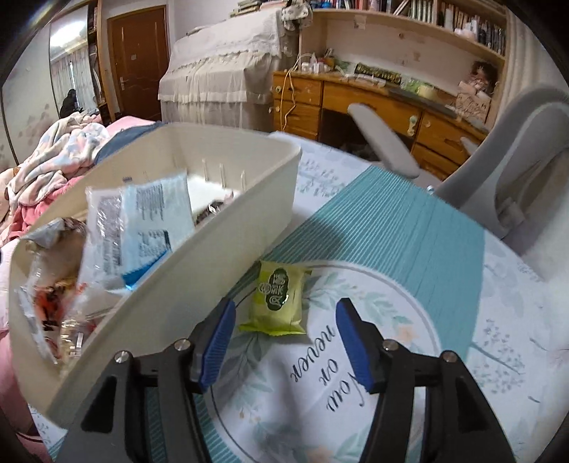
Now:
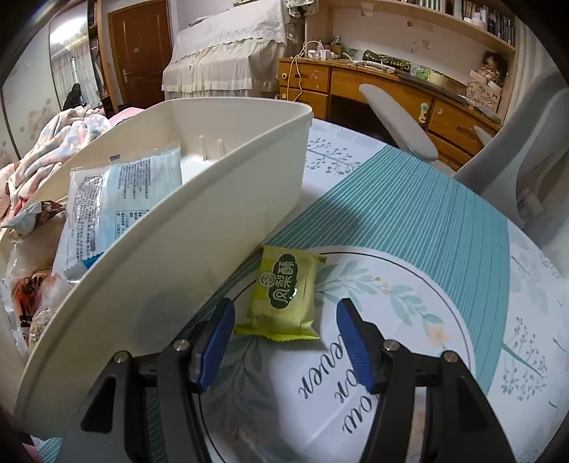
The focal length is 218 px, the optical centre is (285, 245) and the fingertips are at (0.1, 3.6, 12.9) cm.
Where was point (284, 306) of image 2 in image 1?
[278, 308]
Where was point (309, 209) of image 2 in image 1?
[298, 228]
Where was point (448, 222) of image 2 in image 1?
[423, 236]
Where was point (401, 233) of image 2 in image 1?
[378, 248]
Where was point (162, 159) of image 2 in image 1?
[172, 184]
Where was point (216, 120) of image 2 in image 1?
[218, 148]
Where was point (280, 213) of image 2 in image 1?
[275, 233]
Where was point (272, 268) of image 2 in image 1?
[268, 279]
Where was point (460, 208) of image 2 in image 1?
[436, 223]
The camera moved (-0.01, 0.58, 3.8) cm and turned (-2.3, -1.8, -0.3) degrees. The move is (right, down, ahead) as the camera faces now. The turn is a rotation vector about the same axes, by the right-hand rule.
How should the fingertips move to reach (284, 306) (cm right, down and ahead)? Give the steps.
Match in image 1: (278, 308)
Lens distortion: small
Corrected for the turn = (278, 308) rotated by (2.3, 1.8, 0.3) degrees = (285, 299)
Parallax in y = 299 − 306 = -7 px, too small to triangulate
Depth ≈ 12.6 cm
Right of the camera = (x − centre x) × depth ÷ focal length = (284 − 285) × 12.6 ÷ 218 = -0.1 cm
Down from the camera = (y − centre y) × depth ÷ focal length = (306 − 245) × 12.6 ÷ 218 = 3.5 cm
From the fingertips = (right, down, depth) − fingertips = (-0.1, 3.5, 12.6) − (0.1, 3.6, 12.9) = (-0.2, -0.1, -0.3) cm
Is that point where the fingertips would close? yes
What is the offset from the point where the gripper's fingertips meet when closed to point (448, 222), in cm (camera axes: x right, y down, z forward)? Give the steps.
Match in image 1: (423, 236)
Lens distortion: too large to triangulate
Depth ≈ 18.9 cm
Right of the camera ≈ 17.8 cm
Down from the camera ≈ -2.5 cm
From the fingertips = (right, down, depth) − fingertips = (17.8, -2.5, 18.9) − (0.1, 3.6, 12.9) = (17.7, -6.1, 6.0) cm
Is that point where the fingertips would close? no
